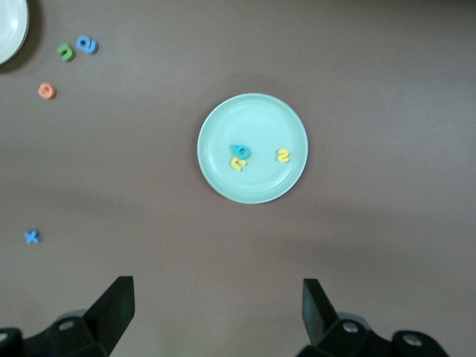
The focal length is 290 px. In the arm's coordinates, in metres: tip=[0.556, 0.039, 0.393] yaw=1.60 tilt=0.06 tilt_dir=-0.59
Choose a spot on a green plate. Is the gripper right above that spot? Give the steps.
Green plate: pixel (253, 182)
Going straight down, the gripper lands at: (239, 177)
Offset right in the image: about 0.026 m
Offset up in the image: about -0.011 m
Image right, in the arm's axes = (cos(yaw), sin(yaw)) = (cos(1.60), sin(1.60)) = (-0.029, 1.000)
Image up, in the arm's axes = (-sin(yaw), cos(yaw)) = (-1.000, -0.029)
Move = offset right * image right + offset up * image up = 0.026 * (-0.029, 1.000) + (-0.011) * (-1.000, -0.029) = (0.010, 0.026) m
Goal = tip + move = (0.556, 0.039) + (0.010, 0.026) = (0.566, 0.065) m
Distance to move = sqrt(0.010^2 + 0.026^2) = 0.028 m
Lined up (within 0.02 m)? 0.028 >= 0.02, so no
